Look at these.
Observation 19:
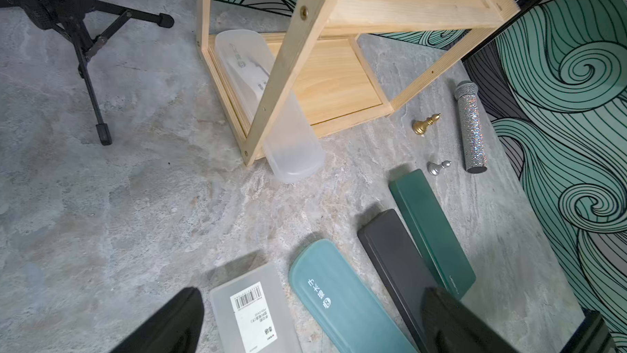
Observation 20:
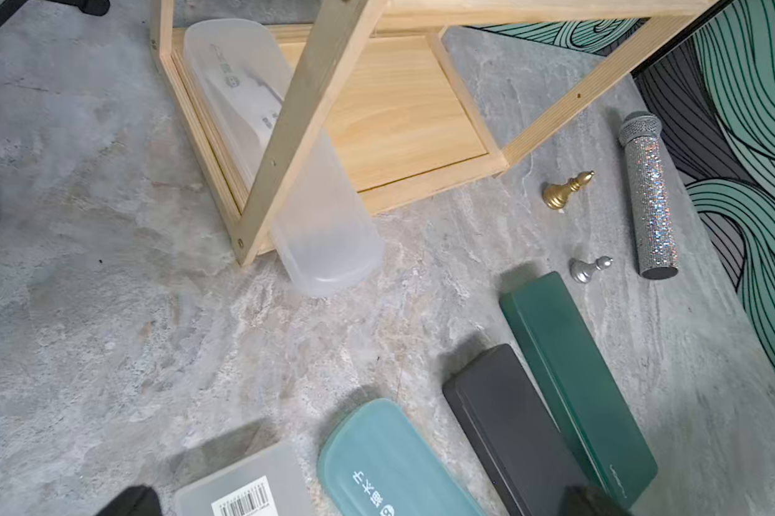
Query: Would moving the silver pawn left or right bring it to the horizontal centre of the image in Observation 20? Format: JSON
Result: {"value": "left"}
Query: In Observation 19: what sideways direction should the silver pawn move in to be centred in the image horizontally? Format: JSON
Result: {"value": "left"}
